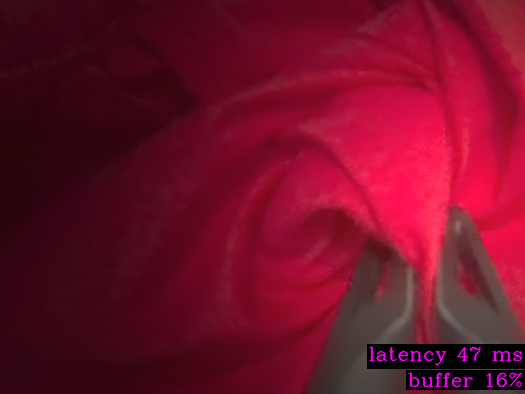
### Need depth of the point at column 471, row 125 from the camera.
9.9 centimetres

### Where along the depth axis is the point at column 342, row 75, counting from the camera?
10.9 centimetres

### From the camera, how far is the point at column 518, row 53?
9.5 centimetres

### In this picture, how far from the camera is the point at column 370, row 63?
10.8 centimetres

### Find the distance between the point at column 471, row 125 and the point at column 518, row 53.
1.5 centimetres

